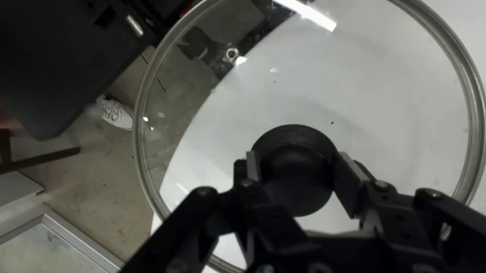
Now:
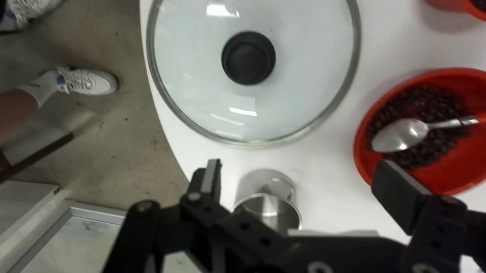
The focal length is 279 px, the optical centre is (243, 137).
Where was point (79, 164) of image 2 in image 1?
[71, 178]
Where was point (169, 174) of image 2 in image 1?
[148, 222]
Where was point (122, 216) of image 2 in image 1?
[85, 243]
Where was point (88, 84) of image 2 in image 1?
[114, 116]
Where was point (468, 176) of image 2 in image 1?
out of view
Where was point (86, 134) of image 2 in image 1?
[91, 155]
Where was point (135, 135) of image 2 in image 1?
[135, 174]
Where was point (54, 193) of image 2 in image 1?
[36, 194]
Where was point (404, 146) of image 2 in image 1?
out of view
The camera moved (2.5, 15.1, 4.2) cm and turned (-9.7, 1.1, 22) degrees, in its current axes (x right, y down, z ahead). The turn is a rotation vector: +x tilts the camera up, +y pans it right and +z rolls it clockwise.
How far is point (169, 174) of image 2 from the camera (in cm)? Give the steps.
Match in image 1: (148, 222)
Lens distortion: small
Corrected for the turn = (148, 222) rotated by (9.7, -1.1, -22) degrees = (175, 203)
Shift in y = 203 − 174 = 29 px
Pixels from centre = 203 − 137 = 66 px
Depth = (focal length × move down − pixels from centre × move ahead) / shift = (279 × 15.1 − 66 × 4.2) / 29 = (4212.9 − 277.2) / 29 = 3935.7 / 29 = 135.7 cm
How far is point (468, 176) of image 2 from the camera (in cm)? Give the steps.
Match in image 1: out of view, so can't triangulate
Estimated depth ≈ 32.1 cm
